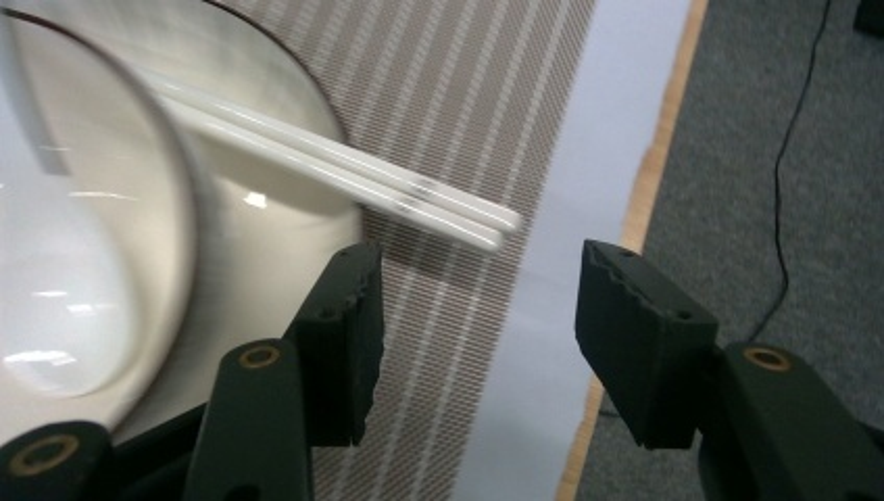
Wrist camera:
would the chopsticks at pixel x=345, y=170 be more than 3 centimeters across No.
In the actual world, the chopsticks at pixel x=345, y=170 is how far from the bowl at pixel x=92, y=232? 9.2 centimeters.
Work out how far the chopsticks at pixel x=345, y=170 is from the camera's viewpoint. 13.8 centimeters.
From this vantage point, how far off is the bowl at pixel x=92, y=232? 15.3 centimeters.
